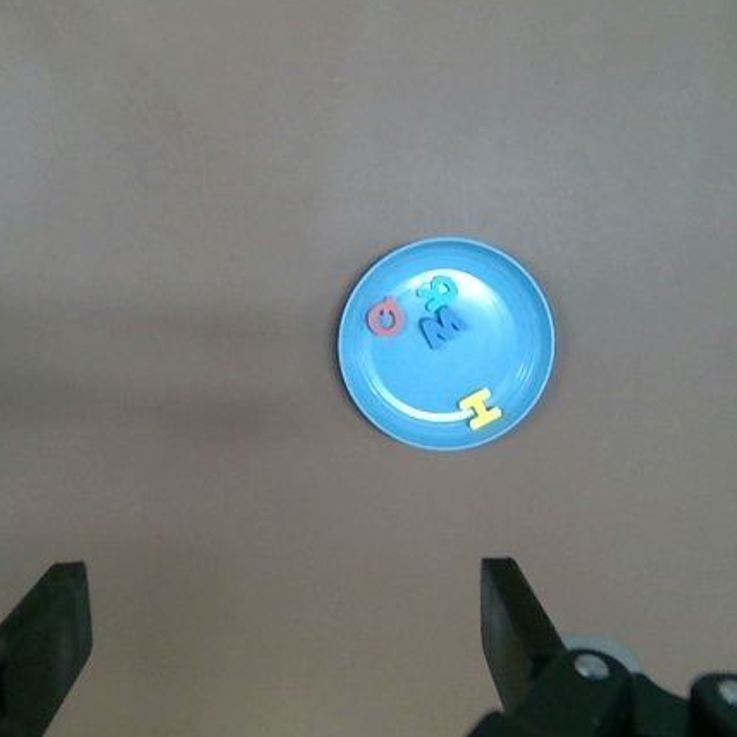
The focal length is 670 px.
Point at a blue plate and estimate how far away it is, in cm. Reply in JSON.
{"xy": [448, 341], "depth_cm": 62.5}
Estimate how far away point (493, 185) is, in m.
0.613
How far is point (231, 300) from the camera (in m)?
0.635
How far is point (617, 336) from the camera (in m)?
0.624
